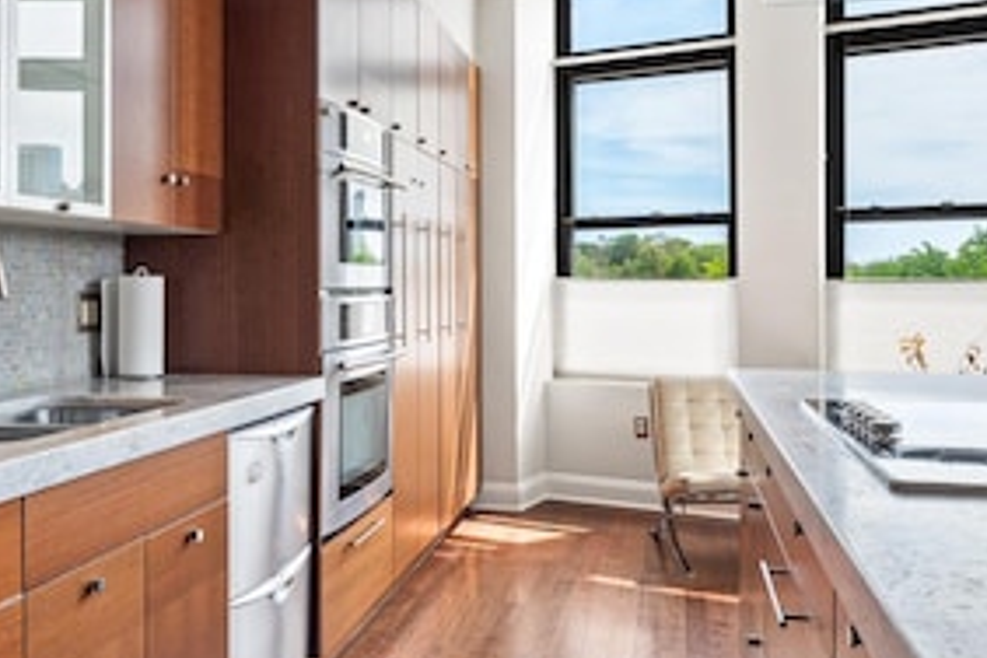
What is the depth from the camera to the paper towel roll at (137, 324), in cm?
287.9
